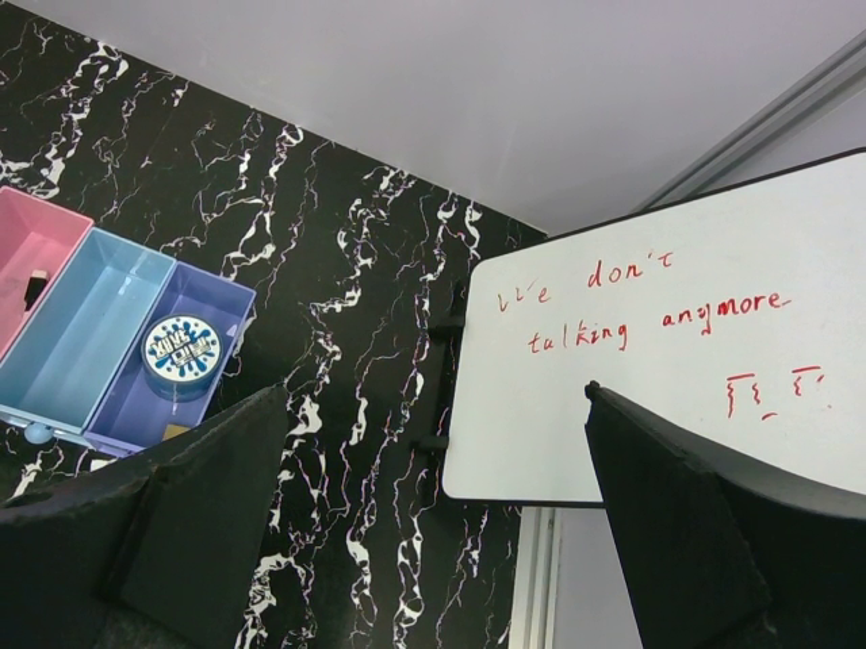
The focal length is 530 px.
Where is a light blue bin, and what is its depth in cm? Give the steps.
Pixel: (64, 358)
Endpoints: (33, 424), (125, 240)
Span in pixels = √((125 − 33)² + (424 − 240)²) = 206 px
True span ≈ 17.2 cm
Depth = focal length × true span / span in pixels = 530 × 17.2 / 206 = 44.3 cm
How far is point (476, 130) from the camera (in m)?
0.624
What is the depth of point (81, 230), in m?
0.471
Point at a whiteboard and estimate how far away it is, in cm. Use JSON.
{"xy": [762, 260], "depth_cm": 44.6}
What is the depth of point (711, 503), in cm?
8.1
